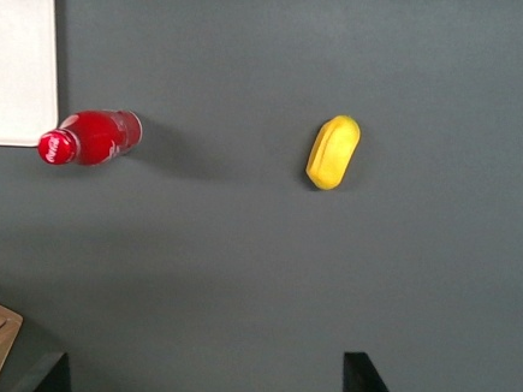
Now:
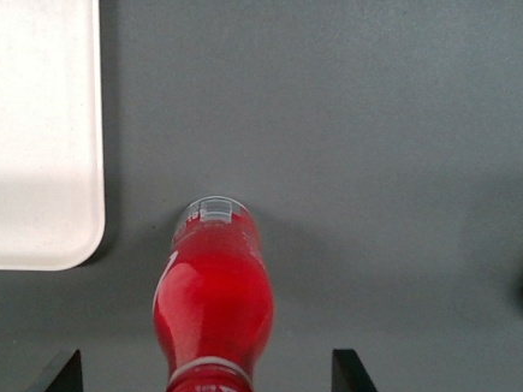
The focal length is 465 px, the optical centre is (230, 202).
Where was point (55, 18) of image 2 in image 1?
[33, 10]
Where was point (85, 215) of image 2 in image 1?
[48, 117]
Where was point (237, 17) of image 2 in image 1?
[127, 9]
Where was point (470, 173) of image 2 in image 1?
[264, 97]
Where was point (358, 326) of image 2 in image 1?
[205, 189]
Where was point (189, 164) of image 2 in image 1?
[104, 89]
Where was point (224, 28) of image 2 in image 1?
[120, 15]
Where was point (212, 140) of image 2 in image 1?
[116, 75]
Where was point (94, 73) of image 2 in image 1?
[52, 39]
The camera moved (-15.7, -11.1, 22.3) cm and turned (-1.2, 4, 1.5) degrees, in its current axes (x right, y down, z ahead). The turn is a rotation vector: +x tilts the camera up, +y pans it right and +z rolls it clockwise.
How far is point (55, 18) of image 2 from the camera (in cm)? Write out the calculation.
Same point in image 1: (33, 10)
Lens distortion: small
With the camera's turn undone = (33, 10) rotated by (1.2, -4, -1.5) degrees = (-14, -2)
Parallax in x = -14 - 55 = -69 px
Pixels from centre = -14 - 230 = -244 px
Depth = (focal length * move right - pixels from centre * move ahead) / parallax = (465 * (-15.7) - (-244) * 22.3) / (-69) = (-7300.5 - (-5441.2)) / (-69) = -1859.3 / (-69) = 26.9 cm
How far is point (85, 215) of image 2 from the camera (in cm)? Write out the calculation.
Same point in image 1: (48, 117)
Lens distortion: small
With the camera's turn undone = (48, 117) rotated by (1.2, -4, -1.5) degrees = (6, 110)
Parallax in y = 110 - 215 = -105 px
Pixels from centre = 110 - 202 = -92 px
Depth = (focal length * move down - pixels from centre * move ahead) / parallax = (465 * (-11.1) - (-92) * 22.3) / (-105) = (-5161.5 - (-2051.6)) / (-105) = -3109.9 / (-105) = 29.6 cm
